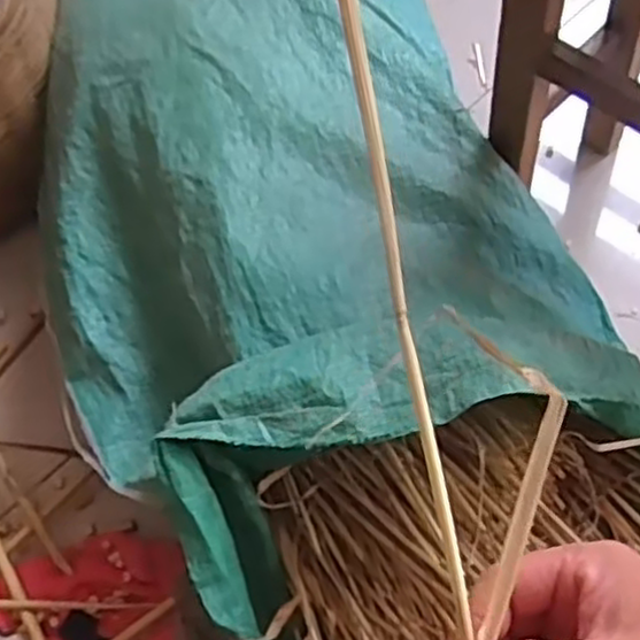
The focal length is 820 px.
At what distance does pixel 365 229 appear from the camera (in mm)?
698

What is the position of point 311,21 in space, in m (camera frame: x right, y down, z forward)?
(-0.003, -0.285, 0.837)

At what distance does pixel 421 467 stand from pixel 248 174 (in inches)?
11.66

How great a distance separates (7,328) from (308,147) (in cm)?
42.0

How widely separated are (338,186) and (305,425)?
258 millimetres

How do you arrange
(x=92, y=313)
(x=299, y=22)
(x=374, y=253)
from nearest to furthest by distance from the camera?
(x=374, y=253), (x=92, y=313), (x=299, y=22)

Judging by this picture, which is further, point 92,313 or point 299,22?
point 299,22

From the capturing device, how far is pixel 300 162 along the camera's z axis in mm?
721

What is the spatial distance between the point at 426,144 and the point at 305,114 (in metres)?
0.116

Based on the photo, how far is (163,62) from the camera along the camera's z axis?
793mm

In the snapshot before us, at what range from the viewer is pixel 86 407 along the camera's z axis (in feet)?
2.356

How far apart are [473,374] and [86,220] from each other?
42.1cm

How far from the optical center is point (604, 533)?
2.001 ft

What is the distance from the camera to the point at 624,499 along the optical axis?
60.9cm

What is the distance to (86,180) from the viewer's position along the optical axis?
79.7cm

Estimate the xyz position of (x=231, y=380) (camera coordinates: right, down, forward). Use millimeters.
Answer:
(-59, 44, 579)

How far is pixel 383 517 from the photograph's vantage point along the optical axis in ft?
1.879

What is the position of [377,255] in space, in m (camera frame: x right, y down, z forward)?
(0.048, -0.050, 0.666)

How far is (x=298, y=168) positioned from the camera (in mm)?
719

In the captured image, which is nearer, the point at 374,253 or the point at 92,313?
the point at 374,253

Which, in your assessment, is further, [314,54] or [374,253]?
[314,54]

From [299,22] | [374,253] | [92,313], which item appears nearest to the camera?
[374,253]

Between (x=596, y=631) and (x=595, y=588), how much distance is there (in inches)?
0.58
